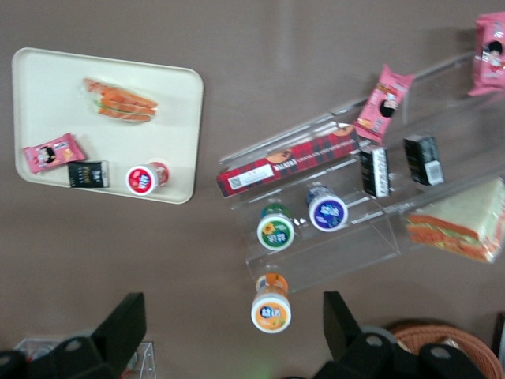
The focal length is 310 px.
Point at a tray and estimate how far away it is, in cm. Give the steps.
Location: (48, 84)
Endpoints: (13, 114), (198, 138)
Span in the image = √((198 − 13)² + (138 − 114)²) = 187 px
True span ≈ 38.4 cm
Distance = focal length × true span / span in the image = 310 × 38.4 / 187 = 63.7 cm
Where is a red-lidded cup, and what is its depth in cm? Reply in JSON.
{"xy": [143, 178], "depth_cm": 54.4}
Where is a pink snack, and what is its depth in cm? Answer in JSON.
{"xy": [53, 153], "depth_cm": 59.2}
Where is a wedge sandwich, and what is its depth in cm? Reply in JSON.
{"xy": [461, 223], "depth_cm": 37.5}
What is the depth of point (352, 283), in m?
0.649
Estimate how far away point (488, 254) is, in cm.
36.0
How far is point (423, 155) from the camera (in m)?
0.447
